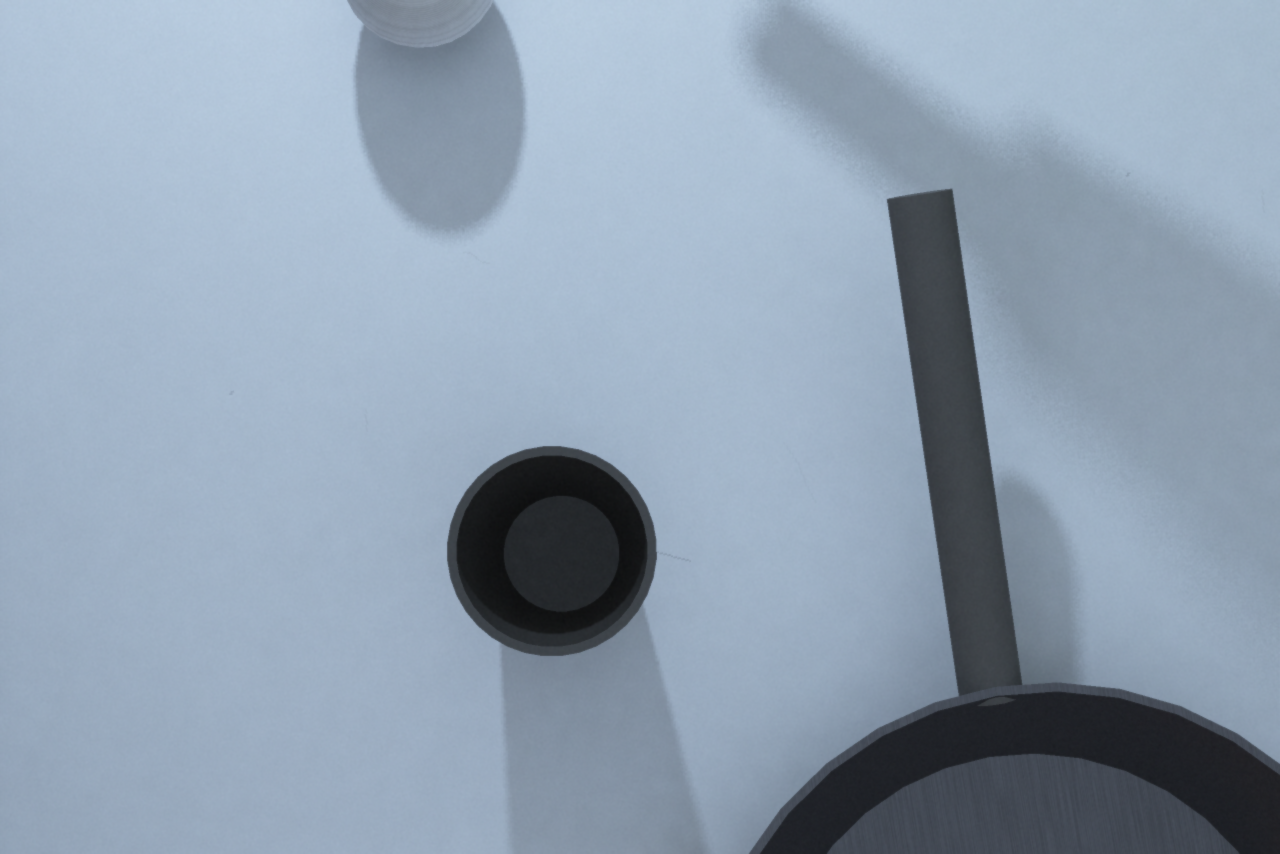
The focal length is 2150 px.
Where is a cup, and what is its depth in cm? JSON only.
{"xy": [551, 551], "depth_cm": 76.3}
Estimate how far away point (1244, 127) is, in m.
0.777
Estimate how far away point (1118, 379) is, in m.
0.770
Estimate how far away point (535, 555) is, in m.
0.763
